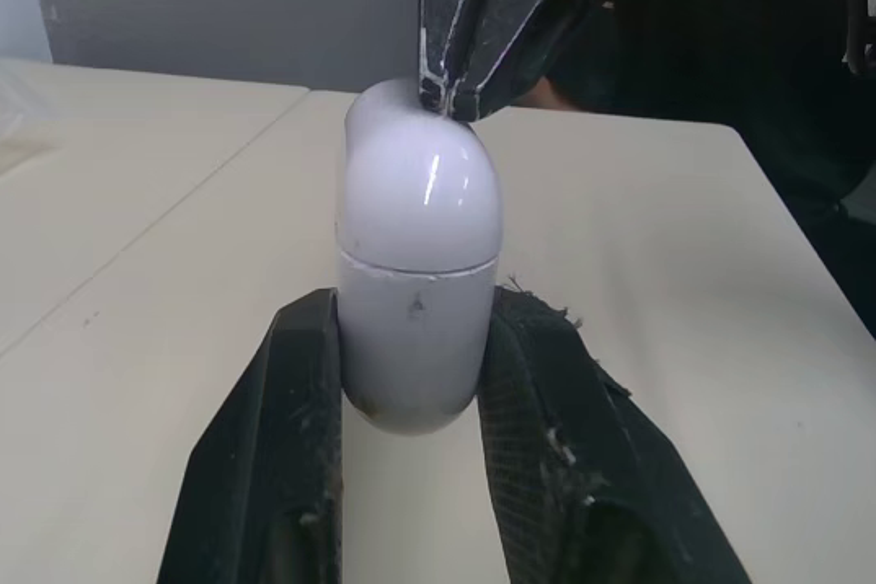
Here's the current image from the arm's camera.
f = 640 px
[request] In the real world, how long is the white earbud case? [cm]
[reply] 4.1 cm.
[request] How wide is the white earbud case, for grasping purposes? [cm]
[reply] 1.9 cm.
